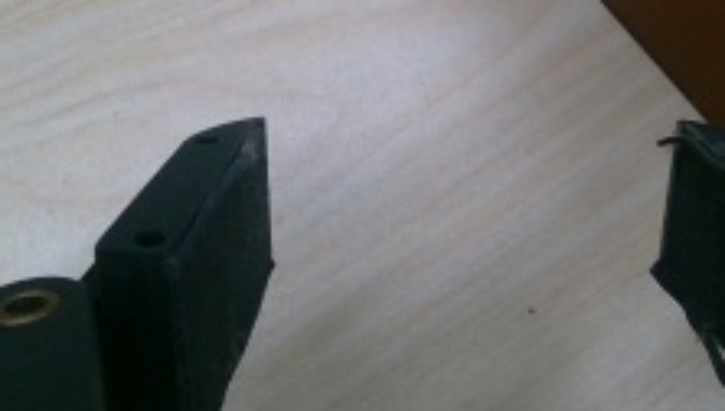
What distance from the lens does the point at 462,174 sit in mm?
134

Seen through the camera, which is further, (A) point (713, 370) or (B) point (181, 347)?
(A) point (713, 370)

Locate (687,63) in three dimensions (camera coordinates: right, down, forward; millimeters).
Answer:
(65, -28, 135)

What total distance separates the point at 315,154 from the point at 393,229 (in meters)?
0.02

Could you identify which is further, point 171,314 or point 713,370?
point 713,370

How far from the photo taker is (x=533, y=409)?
0.12 metres

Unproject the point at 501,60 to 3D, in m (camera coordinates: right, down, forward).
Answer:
(0.029, -0.030, 0.144)

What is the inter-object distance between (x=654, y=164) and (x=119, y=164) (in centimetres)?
10.2

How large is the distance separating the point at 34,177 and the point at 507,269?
8.7 cm

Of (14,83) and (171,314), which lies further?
(14,83)

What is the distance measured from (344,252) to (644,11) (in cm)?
7.8

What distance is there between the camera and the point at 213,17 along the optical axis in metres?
0.15

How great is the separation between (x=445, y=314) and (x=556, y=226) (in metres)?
0.03

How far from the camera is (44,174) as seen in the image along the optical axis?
0.437 ft

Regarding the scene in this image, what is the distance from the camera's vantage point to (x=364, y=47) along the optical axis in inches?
5.71

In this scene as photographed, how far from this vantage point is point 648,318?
4.85 inches

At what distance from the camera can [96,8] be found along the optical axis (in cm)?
14.8

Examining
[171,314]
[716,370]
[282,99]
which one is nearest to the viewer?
[171,314]

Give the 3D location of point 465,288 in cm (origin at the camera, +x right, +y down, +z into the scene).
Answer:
(1.8, 1.4, 12.5)

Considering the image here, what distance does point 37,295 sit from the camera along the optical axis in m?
0.07

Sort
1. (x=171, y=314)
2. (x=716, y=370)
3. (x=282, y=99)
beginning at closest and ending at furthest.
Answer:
(x=171, y=314)
(x=716, y=370)
(x=282, y=99)

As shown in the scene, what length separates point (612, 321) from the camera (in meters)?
0.12

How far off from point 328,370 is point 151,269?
55 millimetres
